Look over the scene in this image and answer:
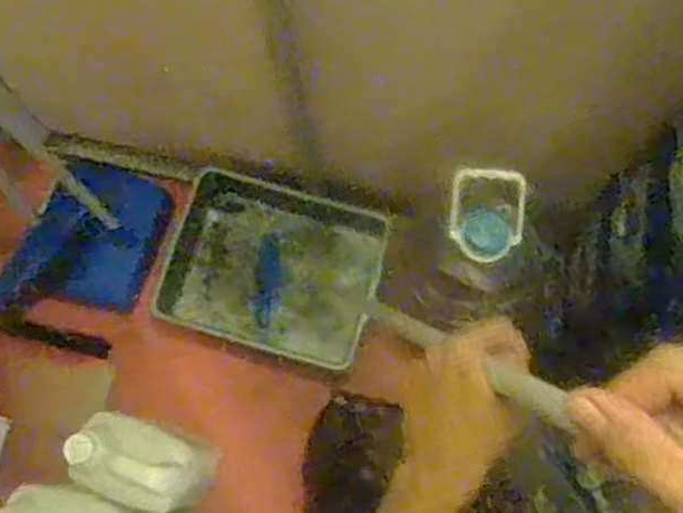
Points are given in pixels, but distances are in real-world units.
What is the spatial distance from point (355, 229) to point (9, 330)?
69.5 cm

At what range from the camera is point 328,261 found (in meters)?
1.519

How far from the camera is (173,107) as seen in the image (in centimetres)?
154.4

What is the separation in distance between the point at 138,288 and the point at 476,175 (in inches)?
31.54

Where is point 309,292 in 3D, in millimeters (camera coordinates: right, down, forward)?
(-63, 71, 1540)

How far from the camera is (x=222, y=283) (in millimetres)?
1606

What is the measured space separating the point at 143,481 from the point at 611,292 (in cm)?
74.3

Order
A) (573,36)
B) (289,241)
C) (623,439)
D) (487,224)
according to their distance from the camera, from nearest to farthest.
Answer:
(623,439) < (573,36) < (487,224) < (289,241)

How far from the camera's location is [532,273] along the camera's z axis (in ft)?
3.745

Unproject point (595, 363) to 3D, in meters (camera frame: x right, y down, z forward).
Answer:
(0.366, 0.153, 1.109)

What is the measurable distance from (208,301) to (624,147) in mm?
921

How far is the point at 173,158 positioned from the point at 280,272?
314 millimetres

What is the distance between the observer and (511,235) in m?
1.124

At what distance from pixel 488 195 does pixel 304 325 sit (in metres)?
0.557

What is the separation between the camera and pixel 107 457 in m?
1.198

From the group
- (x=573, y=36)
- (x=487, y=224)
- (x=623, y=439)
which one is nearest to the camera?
(x=623, y=439)

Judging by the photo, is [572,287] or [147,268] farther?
[147,268]

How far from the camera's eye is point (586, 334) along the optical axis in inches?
43.38

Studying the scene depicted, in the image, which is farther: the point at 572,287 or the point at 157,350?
the point at 157,350

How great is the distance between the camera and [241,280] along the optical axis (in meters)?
1.596

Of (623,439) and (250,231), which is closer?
(623,439)

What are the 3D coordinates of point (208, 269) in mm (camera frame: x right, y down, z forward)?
(-271, 26, 1606)

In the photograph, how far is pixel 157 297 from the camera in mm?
1607
